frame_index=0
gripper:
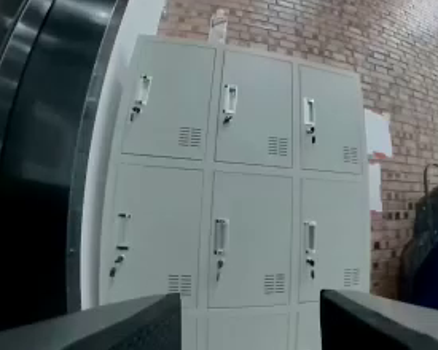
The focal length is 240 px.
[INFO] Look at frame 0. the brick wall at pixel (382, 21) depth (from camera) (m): 1.46
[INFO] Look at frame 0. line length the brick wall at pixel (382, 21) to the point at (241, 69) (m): 1.65
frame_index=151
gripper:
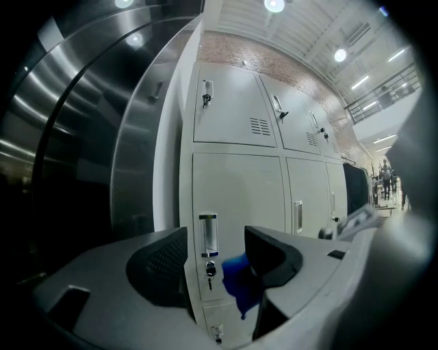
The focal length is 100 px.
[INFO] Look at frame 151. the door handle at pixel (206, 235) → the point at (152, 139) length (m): 0.22
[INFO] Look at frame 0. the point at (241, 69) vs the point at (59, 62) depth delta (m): 0.25
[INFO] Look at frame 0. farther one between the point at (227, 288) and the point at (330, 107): point at (330, 107)
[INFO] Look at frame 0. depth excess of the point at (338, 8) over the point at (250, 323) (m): 0.75
